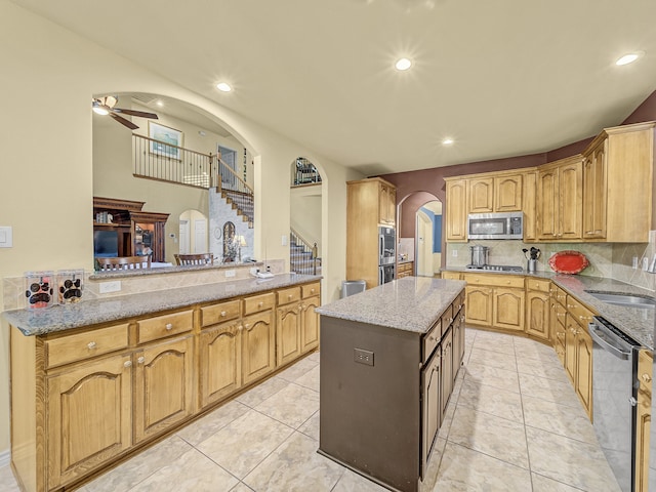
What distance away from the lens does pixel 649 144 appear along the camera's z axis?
2.54m

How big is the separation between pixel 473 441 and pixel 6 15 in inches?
157

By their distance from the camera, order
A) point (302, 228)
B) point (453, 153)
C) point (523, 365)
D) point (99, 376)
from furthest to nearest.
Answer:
1. point (302, 228)
2. point (453, 153)
3. point (523, 365)
4. point (99, 376)

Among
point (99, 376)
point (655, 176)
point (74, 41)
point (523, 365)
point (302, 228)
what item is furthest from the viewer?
point (302, 228)

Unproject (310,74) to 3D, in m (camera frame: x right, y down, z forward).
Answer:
(-0.15, -1.45, 2.35)

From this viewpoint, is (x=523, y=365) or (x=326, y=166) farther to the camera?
(x=326, y=166)

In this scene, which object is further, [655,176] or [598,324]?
[655,176]

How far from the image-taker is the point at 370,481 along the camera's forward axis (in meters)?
1.58

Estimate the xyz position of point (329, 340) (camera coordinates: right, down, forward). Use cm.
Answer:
(1, 59, 173)

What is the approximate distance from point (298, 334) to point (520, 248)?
12.4 feet

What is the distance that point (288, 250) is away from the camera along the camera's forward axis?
3.71 m

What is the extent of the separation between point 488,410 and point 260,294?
7.00ft

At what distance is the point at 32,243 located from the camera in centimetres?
174

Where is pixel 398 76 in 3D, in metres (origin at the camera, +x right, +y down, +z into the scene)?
(0.60, -1.45, 2.38)

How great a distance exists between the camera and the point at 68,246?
1.89m

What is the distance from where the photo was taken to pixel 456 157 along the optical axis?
4590 mm

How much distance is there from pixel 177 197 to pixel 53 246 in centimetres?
648

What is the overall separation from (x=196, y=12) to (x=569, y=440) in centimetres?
375

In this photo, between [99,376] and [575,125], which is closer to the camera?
[99,376]

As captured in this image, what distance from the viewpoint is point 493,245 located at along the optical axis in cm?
464

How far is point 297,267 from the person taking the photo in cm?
702

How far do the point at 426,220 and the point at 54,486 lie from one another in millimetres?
9053

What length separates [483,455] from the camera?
70.3 inches
